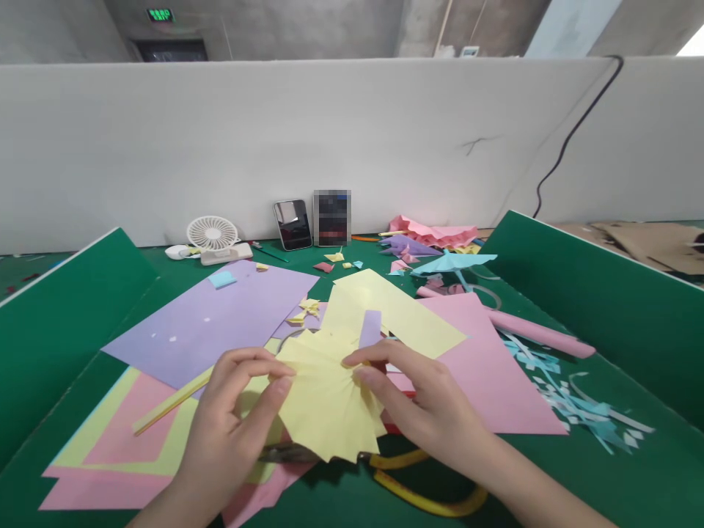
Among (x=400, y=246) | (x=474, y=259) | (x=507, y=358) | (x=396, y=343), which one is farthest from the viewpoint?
(x=400, y=246)

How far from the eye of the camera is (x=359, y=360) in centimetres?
18.2

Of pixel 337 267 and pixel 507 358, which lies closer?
pixel 507 358

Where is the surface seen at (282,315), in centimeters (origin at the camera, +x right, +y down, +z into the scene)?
(-11.1, 11.0, 35.8)

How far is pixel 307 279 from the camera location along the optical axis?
1.466 feet

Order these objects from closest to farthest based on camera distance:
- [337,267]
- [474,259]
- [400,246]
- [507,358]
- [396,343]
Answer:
[396,343] → [507,358] → [474,259] → [337,267] → [400,246]

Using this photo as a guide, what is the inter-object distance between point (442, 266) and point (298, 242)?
383 mm

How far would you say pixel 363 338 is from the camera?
0.337 metres

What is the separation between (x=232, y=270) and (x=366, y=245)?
0.318 m

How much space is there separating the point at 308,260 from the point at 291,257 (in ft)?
0.139

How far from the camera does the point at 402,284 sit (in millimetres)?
460

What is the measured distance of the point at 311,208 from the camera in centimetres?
50.7

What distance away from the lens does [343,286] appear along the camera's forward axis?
413 mm

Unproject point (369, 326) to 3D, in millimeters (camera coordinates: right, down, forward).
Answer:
(23, 123, 352)

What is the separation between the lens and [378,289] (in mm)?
413

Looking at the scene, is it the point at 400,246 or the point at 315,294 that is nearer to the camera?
the point at 315,294

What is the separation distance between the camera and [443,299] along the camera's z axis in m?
0.406

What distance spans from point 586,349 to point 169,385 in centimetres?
51.9

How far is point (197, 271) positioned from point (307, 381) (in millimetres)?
406

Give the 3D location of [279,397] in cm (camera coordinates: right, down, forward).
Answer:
(-5.4, 13.0, 16.4)

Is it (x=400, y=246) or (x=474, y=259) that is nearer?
(x=474, y=259)

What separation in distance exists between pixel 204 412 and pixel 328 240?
1.629 feet

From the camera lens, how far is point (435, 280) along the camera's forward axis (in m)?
0.477
